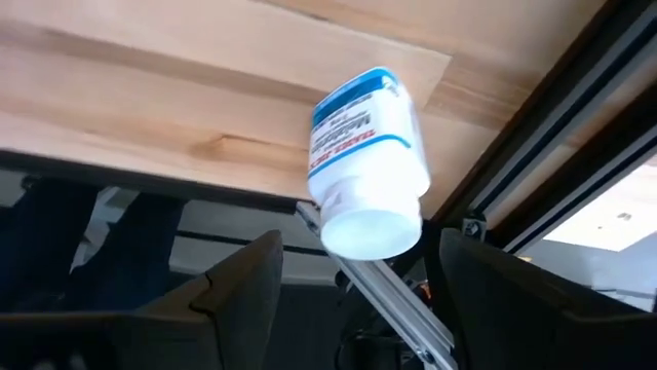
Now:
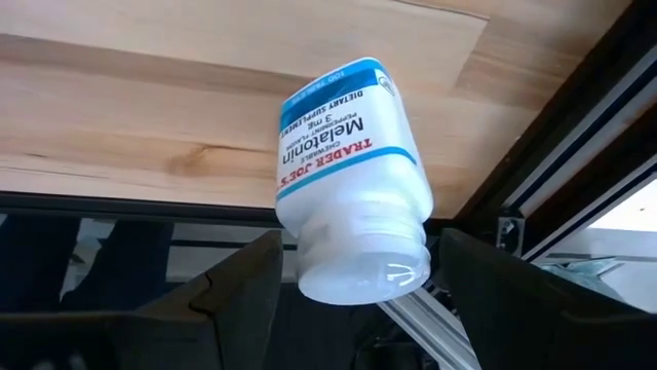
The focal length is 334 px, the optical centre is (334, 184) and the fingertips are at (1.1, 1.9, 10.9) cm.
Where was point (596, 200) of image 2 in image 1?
[548, 212]
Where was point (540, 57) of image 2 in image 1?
[497, 87]
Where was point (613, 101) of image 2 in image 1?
[550, 127]
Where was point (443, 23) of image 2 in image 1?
[416, 54]
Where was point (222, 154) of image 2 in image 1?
[237, 143]
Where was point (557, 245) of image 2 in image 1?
[520, 251]
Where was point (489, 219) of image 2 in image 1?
[458, 220]
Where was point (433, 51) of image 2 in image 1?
[410, 76]
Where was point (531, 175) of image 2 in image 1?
[489, 184]
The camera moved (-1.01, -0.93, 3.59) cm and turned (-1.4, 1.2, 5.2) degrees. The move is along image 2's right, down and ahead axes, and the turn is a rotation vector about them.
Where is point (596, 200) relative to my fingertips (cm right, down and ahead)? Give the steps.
Match in image 1: (548, 212)
Lens distortion: small
Corrected for the turn = (548, 212) rotated by (1.4, -1.2, -5.2) degrees = (539, 185)
Shift in x = 539 - 596 = -57 px
Pixels from centre = 539 - 334 = 205 px
Depth = (focal length * move right - pixels from centre * move ahead) / shift = (334 * (-1.01) - 205 * 3.59) / (-57) = (-337.34 - 735.95) / (-57) = -1073.29 / (-57) = 18.8 cm
Right of the camera ~ 15.0 cm
Down from the camera ~ 0.9 cm
From the fingertips = (right, down, depth) - fingertips = (15.0, 0.9, 18.8) - (1.1, 1.9, 10.9) = (13.9, -1.0, 7.9) cm
Between the fingers? no
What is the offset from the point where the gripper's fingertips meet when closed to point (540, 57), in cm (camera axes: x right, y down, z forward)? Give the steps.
Match in image 1: (497, 87)
Lens distortion: small
Corrected for the turn = (497, 87) rotated by (1.4, -1.2, -5.2) degrees = (480, 65)
Shift in x = 480 - 540 = -60 px
Pixels from centre = 480 - 334 = 146 px
Depth = (focal length * move right - pixels from centre * move ahead) / shift = (334 * (-1.01) - 146 * 3.59) / (-60) = (-337.34 - 524.14) / (-60) = -861.48 / (-60) = 14.4 cm
Right of the camera = (x - centre x) * depth / focal length = (540 - 334) * 14.4 / 334 = 8.9 cm
Down from the camera = (y - centre y) * depth / focal length = (57 - 184) * 14.4 / 334 = -5.5 cm
From the fingertips = (right, down, depth) - fingertips = (8.9, -5.5, 14.4) - (1.1, 1.9, 10.9) = (7.8, -7.4, 3.5) cm
Between the fingers? no
